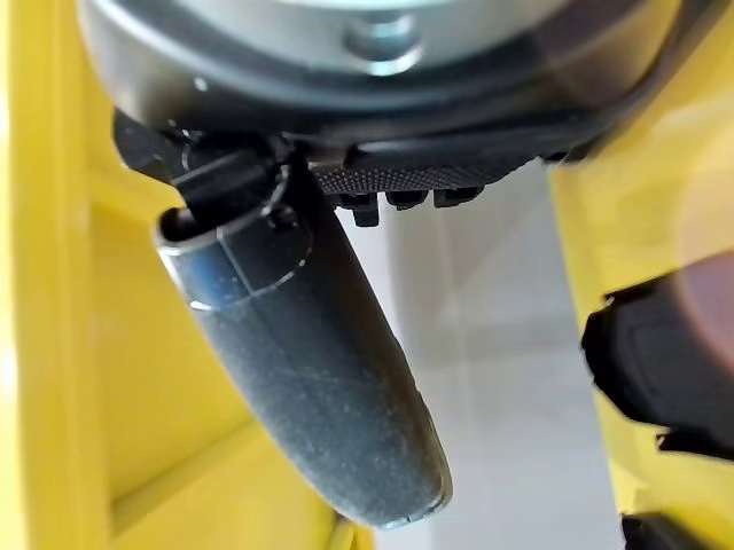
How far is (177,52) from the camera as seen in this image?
0.05 m

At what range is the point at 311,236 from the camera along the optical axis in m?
0.06

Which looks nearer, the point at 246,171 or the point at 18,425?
the point at 246,171

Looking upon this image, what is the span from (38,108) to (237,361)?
130mm

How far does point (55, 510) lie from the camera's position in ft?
0.35

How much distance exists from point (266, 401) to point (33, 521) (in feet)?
0.33

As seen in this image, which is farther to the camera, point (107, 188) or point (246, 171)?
point (107, 188)

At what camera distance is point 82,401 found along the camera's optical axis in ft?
0.39

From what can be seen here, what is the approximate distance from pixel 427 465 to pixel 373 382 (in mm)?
29

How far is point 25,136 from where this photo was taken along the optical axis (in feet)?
0.38

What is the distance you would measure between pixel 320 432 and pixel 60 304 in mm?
108

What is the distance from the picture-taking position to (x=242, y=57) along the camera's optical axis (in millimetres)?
46

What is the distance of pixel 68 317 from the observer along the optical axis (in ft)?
0.39

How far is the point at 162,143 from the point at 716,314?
1.232 feet

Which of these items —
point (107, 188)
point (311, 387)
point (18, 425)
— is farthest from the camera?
point (107, 188)

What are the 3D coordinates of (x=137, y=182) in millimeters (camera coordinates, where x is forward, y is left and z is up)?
(139, 91, 41)

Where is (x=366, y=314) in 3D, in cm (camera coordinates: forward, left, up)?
(7.1, 0.0, -0.6)

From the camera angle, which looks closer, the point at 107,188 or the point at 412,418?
the point at 412,418

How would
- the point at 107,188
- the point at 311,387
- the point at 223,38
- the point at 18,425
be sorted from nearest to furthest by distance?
the point at 223,38 → the point at 311,387 → the point at 18,425 → the point at 107,188

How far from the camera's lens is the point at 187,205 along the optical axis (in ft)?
0.19

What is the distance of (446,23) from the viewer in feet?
0.14

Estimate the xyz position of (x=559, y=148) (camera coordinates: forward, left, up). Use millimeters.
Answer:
(64, -36, 25)

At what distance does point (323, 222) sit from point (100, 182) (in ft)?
0.39
